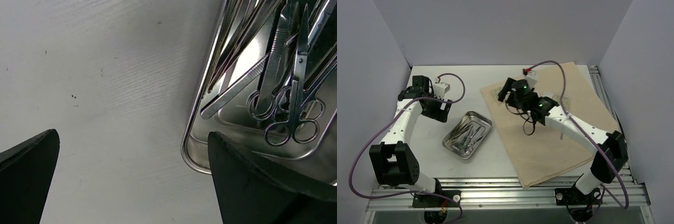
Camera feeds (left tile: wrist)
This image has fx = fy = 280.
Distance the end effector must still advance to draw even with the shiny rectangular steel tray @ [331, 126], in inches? Around 3.1 in forward.
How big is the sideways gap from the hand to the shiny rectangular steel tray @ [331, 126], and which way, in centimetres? For the shiny rectangular steel tray @ [331, 126]: 19.3 cm right.
